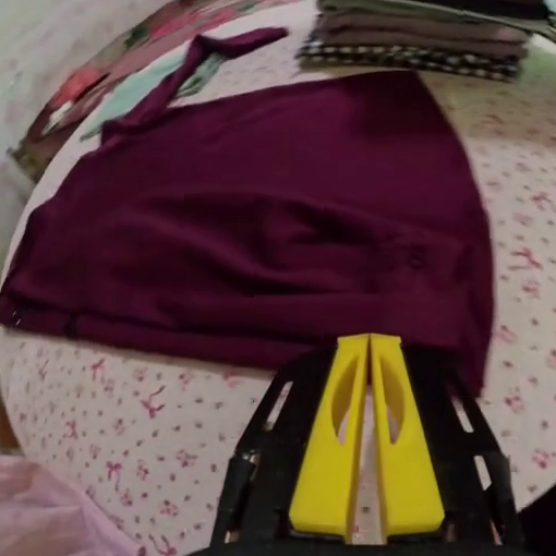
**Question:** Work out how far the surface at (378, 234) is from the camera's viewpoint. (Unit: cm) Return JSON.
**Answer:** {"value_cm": 22.8}

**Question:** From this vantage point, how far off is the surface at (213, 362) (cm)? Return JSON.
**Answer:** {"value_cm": 25.4}

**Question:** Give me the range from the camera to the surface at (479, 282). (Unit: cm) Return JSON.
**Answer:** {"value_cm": 19.9}

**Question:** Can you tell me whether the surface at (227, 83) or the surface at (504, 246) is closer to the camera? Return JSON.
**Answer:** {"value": "surface at (504, 246)"}

